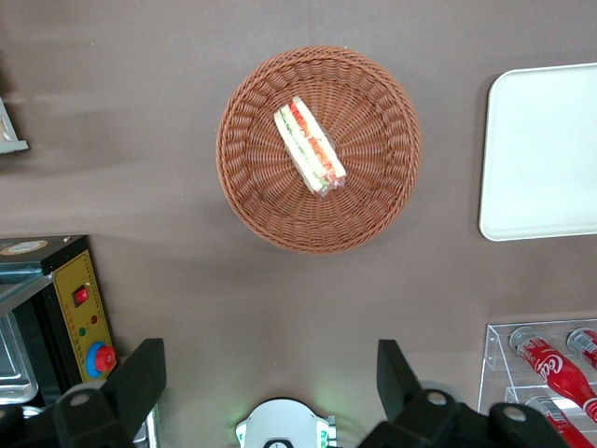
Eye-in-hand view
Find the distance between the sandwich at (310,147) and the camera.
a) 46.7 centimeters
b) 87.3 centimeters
a)
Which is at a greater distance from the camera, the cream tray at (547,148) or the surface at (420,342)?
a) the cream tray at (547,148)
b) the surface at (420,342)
b)
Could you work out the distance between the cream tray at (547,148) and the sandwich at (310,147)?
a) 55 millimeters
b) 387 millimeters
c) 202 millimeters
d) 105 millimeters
b)
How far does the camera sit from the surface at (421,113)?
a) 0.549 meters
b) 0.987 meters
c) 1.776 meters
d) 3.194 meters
a)
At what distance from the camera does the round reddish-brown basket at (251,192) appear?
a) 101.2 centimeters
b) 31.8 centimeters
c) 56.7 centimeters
c)
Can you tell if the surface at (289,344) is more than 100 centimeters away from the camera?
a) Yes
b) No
b)
